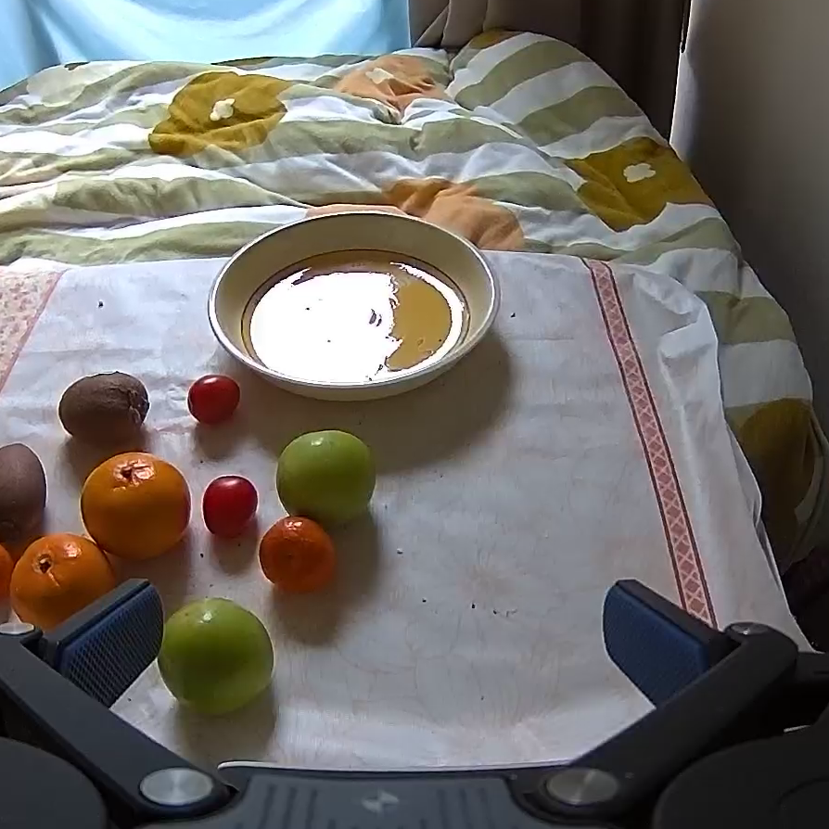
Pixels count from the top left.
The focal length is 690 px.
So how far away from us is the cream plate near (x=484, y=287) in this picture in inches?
19 inches
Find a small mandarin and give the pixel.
(x=299, y=554)
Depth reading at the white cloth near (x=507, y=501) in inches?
15 inches
